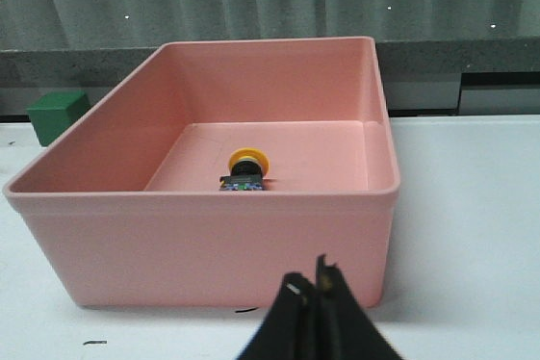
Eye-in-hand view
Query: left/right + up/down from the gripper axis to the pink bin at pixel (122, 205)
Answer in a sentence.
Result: It's 4.4 in to the left and 1.7 in down.
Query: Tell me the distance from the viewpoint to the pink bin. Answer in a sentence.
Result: The pink bin sits about 11.1 in away.
